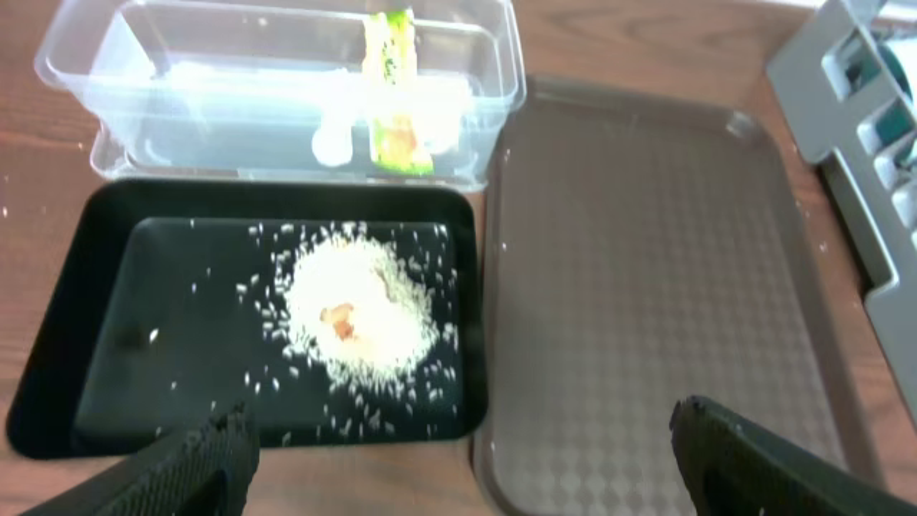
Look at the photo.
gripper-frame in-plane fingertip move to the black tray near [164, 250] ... Left by 22.4 cm, down by 7.5 cm.
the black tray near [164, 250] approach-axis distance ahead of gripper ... 24.3 cm.
